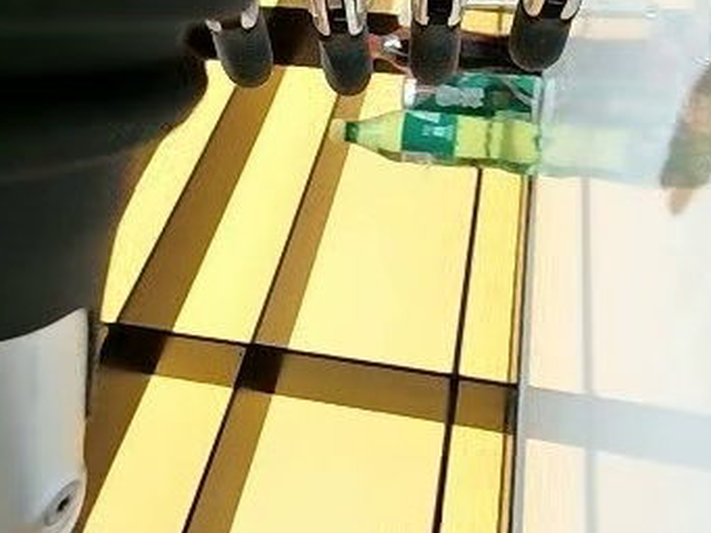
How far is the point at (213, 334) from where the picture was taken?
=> The camera is separated from the point at (213, 334) by 74.0cm.
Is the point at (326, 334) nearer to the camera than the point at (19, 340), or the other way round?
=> Of the point at (19, 340) and the point at (326, 334), the camera is closer to the point at (19, 340).
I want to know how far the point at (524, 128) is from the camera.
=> The point at (524, 128) appears at a camera distance of 72.8cm.
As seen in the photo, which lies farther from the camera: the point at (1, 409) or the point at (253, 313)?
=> Of the point at (1, 409) and the point at (253, 313), the more remote from the camera is the point at (253, 313).
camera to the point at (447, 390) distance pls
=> The point at (447, 390) sits 69.9cm from the camera.
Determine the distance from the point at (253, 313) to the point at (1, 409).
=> The 3D distance between the point at (253, 313) and the point at (1, 409) comes to 69.2cm.
